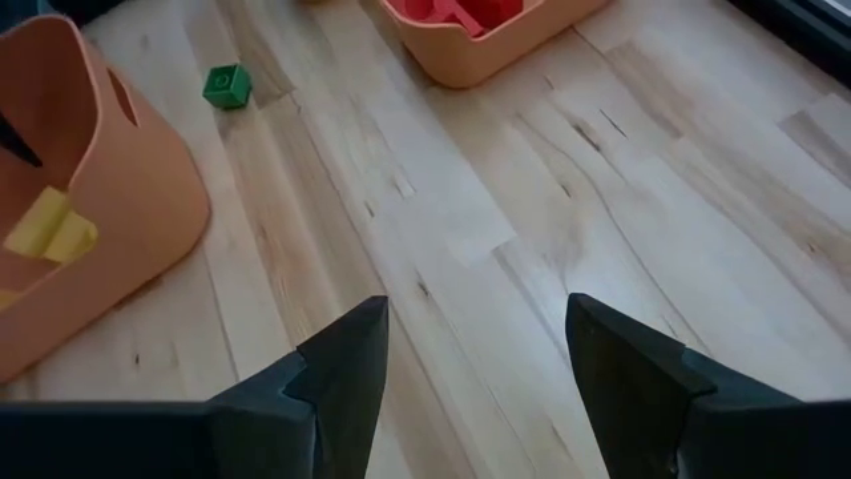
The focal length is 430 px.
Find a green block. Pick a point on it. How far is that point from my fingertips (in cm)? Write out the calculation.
Where the fingertips would meet: pixel (472, 315), depth ≈ 10.9 cm
Green block: pixel (228, 85), depth ≈ 39.1 cm
Forward = object depth - fingertip depth = 39.1 - 10.9 = 28.2 cm
Right of the fingertips ≈ -19.7 cm
Down from the fingertips ≈ -16.2 cm
Distance = √(forward² + right² + down²) = √(28.2² + (-19.7)² + (-16.2)²) = 38.0 cm
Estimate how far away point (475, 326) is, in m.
0.276
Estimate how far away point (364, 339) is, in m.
0.083
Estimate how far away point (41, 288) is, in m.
0.280
